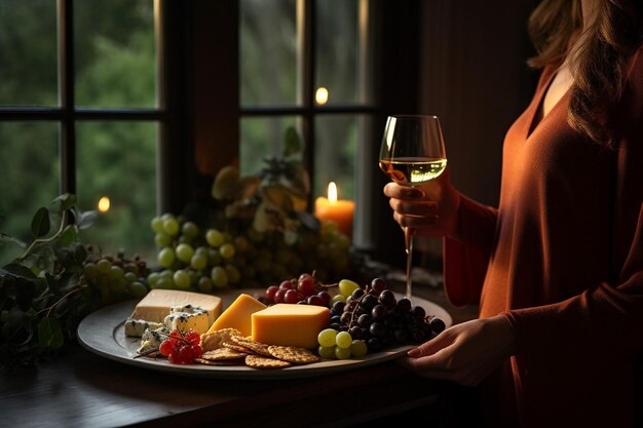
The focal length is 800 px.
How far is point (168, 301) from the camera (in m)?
1.401
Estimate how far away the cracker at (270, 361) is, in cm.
116.7
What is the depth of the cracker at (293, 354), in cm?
120.8
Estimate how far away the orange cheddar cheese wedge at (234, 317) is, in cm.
132.9
